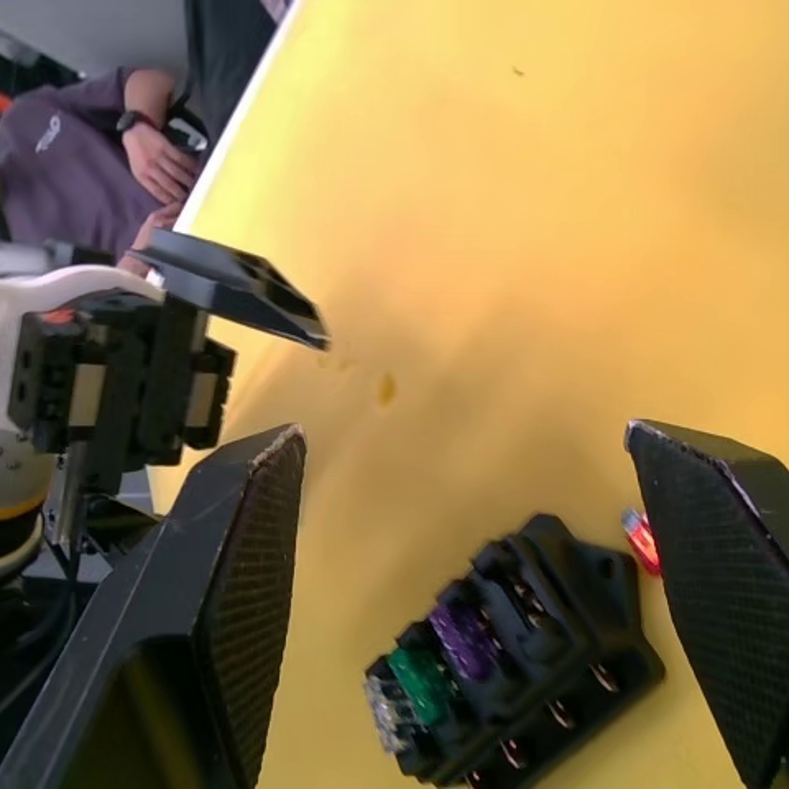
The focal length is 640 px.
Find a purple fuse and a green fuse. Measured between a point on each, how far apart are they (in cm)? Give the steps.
Purple fuse: at (456, 623), depth ~ 16.4 cm
Green fuse: at (416, 669), depth ~ 16.7 cm
Offset in the image plane ~ 1.7 cm
Depth offset = 16.7 - 16.4 = 0.3 cm
Distance = sqrt(offset in the image plane**2 + depth offset**2) = sqrt(1.7**2 + 0.3**2) = 1.7 cm
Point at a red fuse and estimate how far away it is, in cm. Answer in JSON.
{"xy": [635, 538], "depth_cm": 16.0}
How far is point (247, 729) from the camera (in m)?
0.069
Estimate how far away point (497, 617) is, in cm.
15.9
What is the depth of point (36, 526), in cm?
31.3
